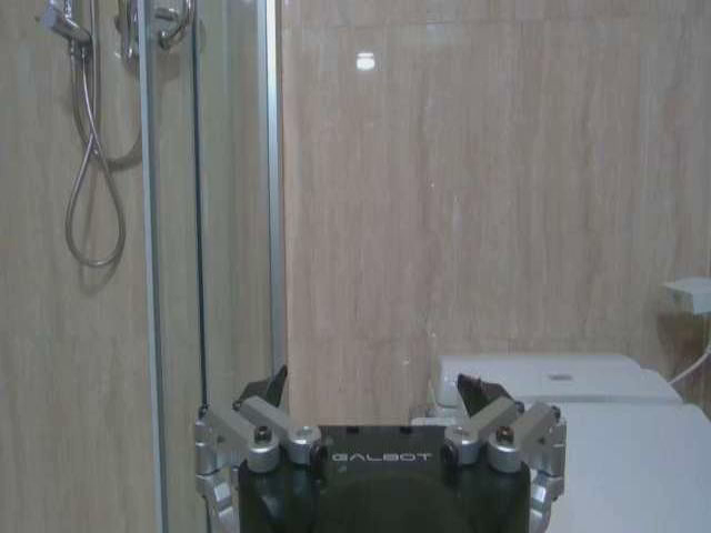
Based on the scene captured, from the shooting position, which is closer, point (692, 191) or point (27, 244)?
point (692, 191)

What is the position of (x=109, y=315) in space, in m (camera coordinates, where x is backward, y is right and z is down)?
(-0.951, -0.654, 0.084)

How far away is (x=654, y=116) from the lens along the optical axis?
848 mm

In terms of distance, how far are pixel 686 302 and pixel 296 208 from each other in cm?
90.4

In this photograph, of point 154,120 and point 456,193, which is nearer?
point 154,120

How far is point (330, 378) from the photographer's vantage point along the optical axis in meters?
0.884

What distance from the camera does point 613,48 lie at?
33.87 inches

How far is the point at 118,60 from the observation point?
91.8cm

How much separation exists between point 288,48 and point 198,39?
16.29 inches

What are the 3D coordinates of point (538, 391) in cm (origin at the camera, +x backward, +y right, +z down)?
(-62.2, 31.7, 15.4)

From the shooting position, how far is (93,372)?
956 millimetres

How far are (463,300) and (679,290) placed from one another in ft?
1.548

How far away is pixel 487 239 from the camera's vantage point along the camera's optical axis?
2.885 ft

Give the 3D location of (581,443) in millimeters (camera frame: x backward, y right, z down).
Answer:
(-546, 346, 196)

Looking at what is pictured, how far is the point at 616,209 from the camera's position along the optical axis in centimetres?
85.3

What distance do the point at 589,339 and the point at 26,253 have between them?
1.455 metres

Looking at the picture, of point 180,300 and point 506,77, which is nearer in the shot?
point 180,300

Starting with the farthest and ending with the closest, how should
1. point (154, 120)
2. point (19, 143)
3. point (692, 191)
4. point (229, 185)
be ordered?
point (19, 143) > point (692, 191) > point (229, 185) > point (154, 120)

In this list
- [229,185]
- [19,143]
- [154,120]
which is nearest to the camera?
[154,120]

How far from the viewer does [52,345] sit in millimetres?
960

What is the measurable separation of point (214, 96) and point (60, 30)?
546 mm

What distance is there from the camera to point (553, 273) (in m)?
0.867

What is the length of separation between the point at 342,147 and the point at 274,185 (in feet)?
0.599
